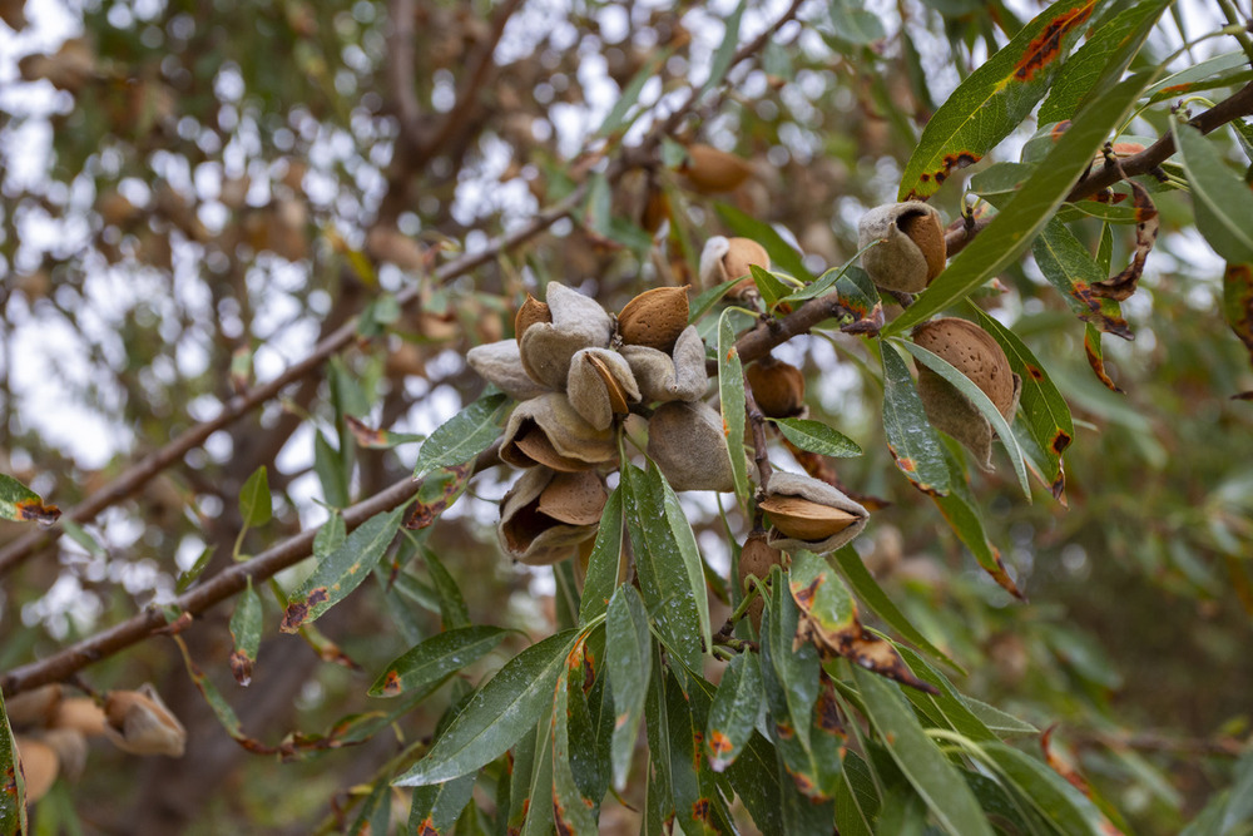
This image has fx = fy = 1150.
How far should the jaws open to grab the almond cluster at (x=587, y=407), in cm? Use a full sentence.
The almond cluster at (x=587, y=407) is approximately 9.9 centimeters in width.
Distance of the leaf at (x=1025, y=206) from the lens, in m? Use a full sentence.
Along the camera's viewing axis, the leaf at (x=1025, y=206) is 0.328 meters out.
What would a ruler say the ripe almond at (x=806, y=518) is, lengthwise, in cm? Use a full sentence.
The maximum extent of the ripe almond at (x=806, y=518) is roughly 3.2 centimeters.
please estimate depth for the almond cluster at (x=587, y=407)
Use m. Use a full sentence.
In camera coordinates, the almond cluster at (x=587, y=407) has a depth of 0.381 meters.
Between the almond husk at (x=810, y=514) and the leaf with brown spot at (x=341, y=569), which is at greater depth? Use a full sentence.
Comparing the almond husk at (x=810, y=514) with the leaf with brown spot at (x=341, y=569), the object at greater depth is the leaf with brown spot.
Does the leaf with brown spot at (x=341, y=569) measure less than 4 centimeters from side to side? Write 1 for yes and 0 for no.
1
